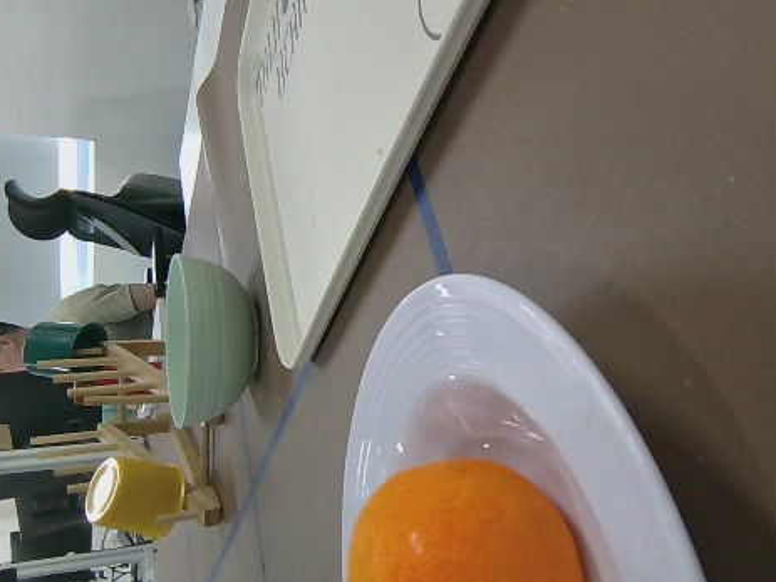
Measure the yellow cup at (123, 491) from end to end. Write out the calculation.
Real size ~ 9.1 cm
Edges: (91, 483), (181, 507)
Size in the image = sqrt((181 - 91)**2 + (507 - 483)**2) = 93 px
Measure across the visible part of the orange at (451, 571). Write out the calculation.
Real size ~ 6.1 cm
Edges: (347, 571), (582, 571)
Size in the image = 582 - 347 = 235 px
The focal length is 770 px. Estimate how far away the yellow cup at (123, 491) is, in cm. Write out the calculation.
Depth = focal length * real size / size in the image = 770 * 9.1 / 93 = 75.3 cm
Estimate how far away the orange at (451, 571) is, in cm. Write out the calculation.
Depth = focal length * real size / size in the image = 770 * 6.1 / 235 = 20.0 cm
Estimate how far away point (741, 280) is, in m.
0.172
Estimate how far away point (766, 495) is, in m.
0.166
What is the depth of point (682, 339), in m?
0.188
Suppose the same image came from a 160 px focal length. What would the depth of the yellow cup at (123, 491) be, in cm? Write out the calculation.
Depth = focal length * real size / size in the image = 160 * 9.1 / 93 = 15.7 cm
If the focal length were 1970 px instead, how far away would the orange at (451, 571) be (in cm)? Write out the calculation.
Depth = focal length * real size / size in the image = 1970 * 6.1 / 235 = 51.1 cm
